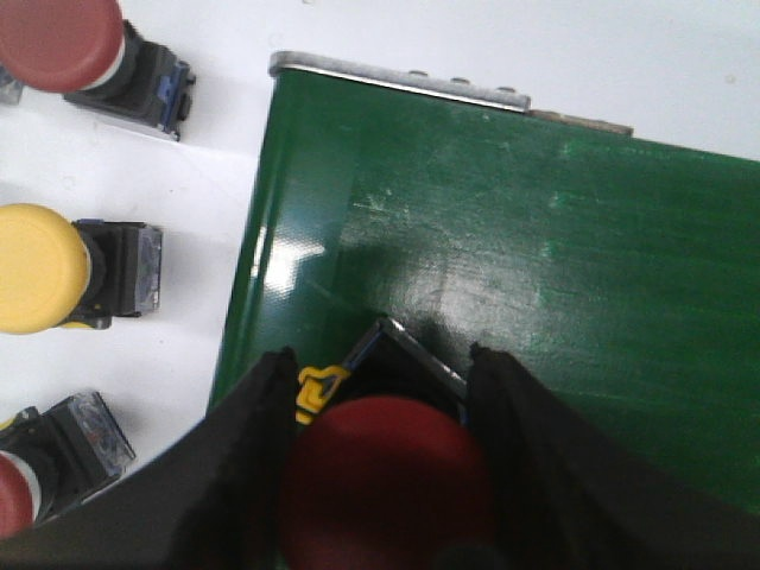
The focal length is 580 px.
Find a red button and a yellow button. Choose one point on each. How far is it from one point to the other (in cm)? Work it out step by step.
Red button: pixel (59, 44), depth ≈ 17.4 cm
Yellow button: pixel (43, 249), depth ≈ 17.1 cm
Offset across the image ≈ 6.0 cm
Depth offset = 17.4 − 17.1 = 0.3 cm
Distance = √(offset across the image² + depth offset²) = √(6.0² + 0.3²) = 6.0 cm
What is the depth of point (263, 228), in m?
0.180
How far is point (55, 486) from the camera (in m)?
0.195
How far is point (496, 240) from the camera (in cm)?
18.0
